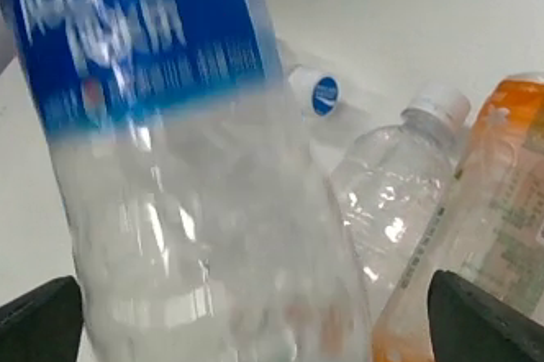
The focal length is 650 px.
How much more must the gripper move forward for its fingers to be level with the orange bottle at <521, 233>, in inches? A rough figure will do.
3 in from the fingertips.
